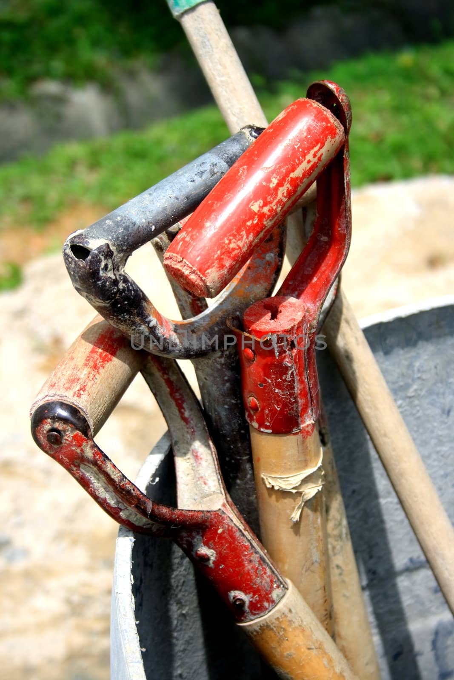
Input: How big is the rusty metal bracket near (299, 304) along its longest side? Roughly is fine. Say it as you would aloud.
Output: seven inches
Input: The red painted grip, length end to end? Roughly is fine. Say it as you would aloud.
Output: four inches
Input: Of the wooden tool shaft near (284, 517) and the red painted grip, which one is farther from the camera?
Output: the wooden tool shaft
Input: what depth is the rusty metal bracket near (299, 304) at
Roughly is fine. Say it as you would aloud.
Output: twenty-two inches
